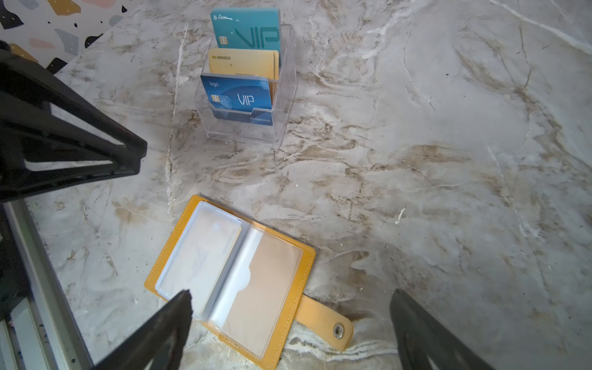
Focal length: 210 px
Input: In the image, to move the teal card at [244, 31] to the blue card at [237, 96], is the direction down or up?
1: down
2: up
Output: 1
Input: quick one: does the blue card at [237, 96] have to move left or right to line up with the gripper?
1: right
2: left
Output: 1
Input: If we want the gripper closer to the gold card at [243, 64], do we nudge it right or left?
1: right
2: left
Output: 2
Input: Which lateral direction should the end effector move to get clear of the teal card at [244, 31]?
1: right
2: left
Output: 1
